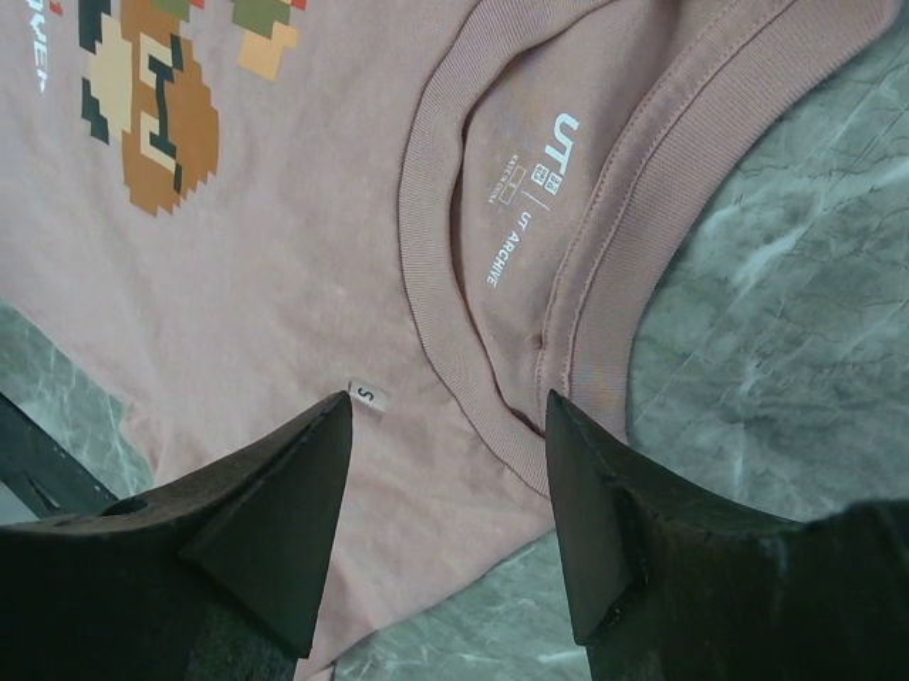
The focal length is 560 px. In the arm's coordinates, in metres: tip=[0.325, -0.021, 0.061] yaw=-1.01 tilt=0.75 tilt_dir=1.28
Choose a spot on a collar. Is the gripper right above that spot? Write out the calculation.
Collar: pixel (568, 284)
Going straight down, the gripper lands at: (517, 358)
Offset right in the picture ≈ 0.017 m
Offset up in the picture ≈ 0.027 m
Picture right, in the arm's axes = (cos(yaw), sin(yaw)) = (cos(-1.01), sin(-1.01)) = (0.532, -0.847)
Picture up, in the arm's axes = (-sin(yaw), cos(yaw)) = (0.847, 0.532)
Move = offset right × picture right + offset up × picture up = 0.017 × (0.532, -0.847) + 0.027 × (0.847, 0.532) = (0.032, 0.000) m
New position = tip + move = (0.325, -0.021) + (0.032, 0.000) = (0.357, -0.021) m
Distance to move = √(0.032² + 0.000²) = 0.032 m
Lined up (within 0.02 m)? 0.032 ≥ 0.02, so no
